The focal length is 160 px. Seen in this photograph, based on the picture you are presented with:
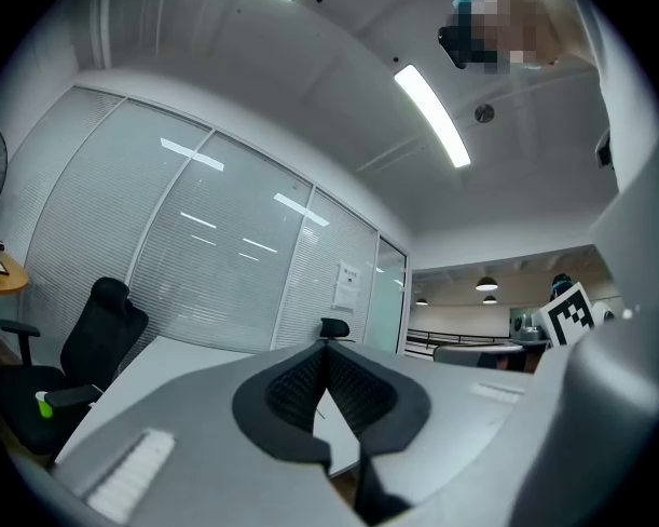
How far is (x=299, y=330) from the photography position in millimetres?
1314

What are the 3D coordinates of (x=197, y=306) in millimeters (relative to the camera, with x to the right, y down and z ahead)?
(-851, 279, 862)

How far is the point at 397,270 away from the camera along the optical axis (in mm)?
2588

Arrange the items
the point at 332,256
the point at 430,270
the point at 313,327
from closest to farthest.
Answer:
the point at 313,327
the point at 332,256
the point at 430,270

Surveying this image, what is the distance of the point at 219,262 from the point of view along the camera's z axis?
0.984m

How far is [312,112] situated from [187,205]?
202.1cm

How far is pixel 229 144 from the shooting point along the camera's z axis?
3.483 ft

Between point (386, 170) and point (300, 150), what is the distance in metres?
1.695

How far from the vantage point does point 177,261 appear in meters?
0.807

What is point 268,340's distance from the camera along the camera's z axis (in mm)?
1130

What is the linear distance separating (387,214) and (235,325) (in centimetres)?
252.2

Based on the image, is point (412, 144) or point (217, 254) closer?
point (217, 254)

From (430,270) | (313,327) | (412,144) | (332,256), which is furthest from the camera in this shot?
(430,270)

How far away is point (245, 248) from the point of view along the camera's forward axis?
43.80 inches

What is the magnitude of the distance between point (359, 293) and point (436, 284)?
467.2 centimetres

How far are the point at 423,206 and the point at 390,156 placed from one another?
1491 millimetres

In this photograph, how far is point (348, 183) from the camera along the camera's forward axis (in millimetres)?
1980

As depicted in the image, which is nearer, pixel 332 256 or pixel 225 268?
pixel 225 268

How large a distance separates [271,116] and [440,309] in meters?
6.642

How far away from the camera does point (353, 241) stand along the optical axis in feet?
6.180

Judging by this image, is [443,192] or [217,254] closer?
[217,254]

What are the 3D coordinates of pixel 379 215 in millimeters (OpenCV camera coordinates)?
(744, -720, 2330)

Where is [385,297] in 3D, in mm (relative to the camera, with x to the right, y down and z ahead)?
(809, 491, 2255)
